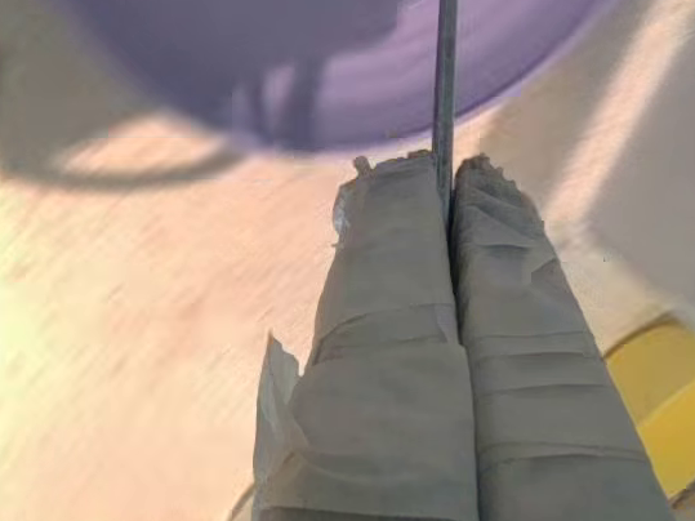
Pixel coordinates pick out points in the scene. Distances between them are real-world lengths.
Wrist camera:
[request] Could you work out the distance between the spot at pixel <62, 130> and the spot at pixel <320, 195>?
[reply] 85 millimeters
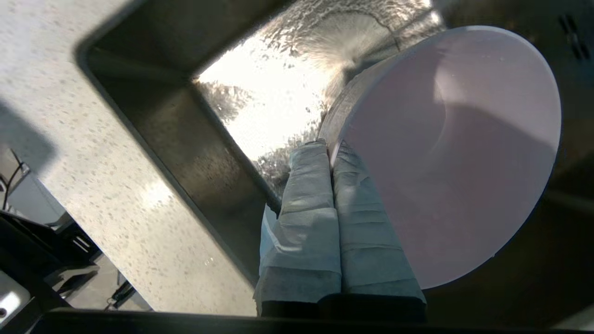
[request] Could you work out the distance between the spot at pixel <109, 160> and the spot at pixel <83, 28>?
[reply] 118 millimeters
